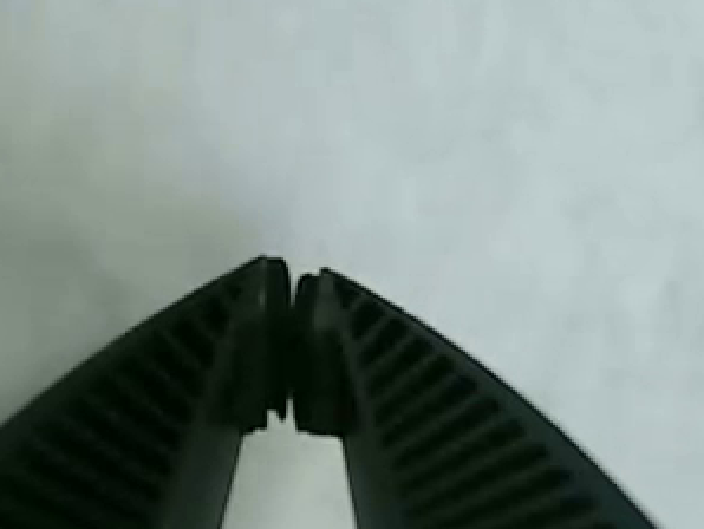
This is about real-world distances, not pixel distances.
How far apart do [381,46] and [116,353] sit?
5.9 centimetres

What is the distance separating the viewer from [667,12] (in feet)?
0.498

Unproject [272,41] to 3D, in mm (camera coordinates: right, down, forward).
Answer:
(-11, -30, 144)

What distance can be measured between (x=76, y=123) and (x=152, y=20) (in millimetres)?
17

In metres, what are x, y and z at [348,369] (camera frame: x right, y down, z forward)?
(0.000, 0.011, 0.111)

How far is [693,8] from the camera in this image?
152 millimetres

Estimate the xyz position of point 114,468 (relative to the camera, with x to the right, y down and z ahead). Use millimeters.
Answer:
(-21, 18, 96)

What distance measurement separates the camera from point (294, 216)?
0.475ft

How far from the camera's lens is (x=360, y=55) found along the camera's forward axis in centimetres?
14.5

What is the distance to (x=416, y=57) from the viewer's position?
0.146 metres

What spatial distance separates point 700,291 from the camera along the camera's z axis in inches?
6.14

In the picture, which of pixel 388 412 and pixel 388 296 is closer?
pixel 388 412

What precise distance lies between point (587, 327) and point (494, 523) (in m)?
0.065

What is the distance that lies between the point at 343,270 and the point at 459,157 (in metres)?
0.022

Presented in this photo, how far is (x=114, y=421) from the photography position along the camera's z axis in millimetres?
101

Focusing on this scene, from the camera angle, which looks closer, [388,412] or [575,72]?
[388,412]

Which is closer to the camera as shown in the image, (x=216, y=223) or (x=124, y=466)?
(x=124, y=466)

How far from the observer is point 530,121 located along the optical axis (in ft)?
0.491

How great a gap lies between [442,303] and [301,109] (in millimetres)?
33

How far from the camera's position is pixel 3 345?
140 millimetres
